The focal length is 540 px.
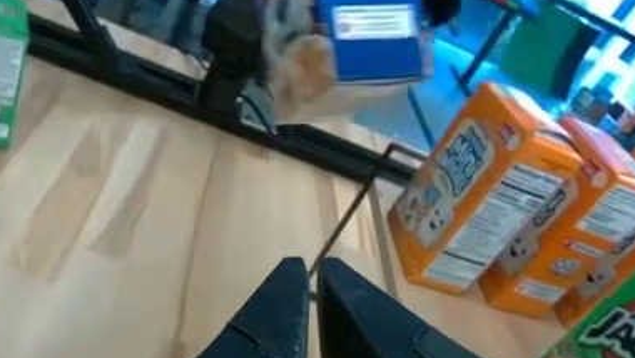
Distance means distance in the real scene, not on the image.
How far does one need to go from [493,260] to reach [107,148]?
0.408m

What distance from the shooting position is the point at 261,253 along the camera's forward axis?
1.797ft

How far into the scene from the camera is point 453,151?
363mm

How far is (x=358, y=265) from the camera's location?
1.978 ft

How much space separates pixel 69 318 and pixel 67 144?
222 mm

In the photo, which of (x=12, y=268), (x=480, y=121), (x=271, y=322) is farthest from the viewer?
(x=12, y=268)

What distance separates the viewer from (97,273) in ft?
1.416

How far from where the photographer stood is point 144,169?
22.31 inches

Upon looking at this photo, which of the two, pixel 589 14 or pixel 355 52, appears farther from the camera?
pixel 589 14

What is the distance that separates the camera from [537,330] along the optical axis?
0.386 meters

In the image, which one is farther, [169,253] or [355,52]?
[169,253]

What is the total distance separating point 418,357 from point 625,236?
374 mm

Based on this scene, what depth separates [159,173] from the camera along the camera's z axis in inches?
22.69

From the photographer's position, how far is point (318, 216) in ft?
2.137

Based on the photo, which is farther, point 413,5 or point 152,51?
point 152,51

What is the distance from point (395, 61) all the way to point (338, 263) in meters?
0.129

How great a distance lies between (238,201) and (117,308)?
213mm

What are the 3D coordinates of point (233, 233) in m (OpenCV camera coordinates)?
(-0.088, 0.056, 0.554)

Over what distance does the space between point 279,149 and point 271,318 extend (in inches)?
25.99

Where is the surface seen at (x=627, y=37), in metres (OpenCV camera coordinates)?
(2.496, -1.140, 4.623)

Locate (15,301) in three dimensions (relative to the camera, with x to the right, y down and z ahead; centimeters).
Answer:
(-22.0, 9.0, 37.6)

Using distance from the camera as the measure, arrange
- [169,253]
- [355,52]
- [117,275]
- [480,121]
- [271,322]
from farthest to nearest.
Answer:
[169,253] → [117,275] → [480,121] → [355,52] → [271,322]

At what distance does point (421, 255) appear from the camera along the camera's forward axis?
0.358 meters
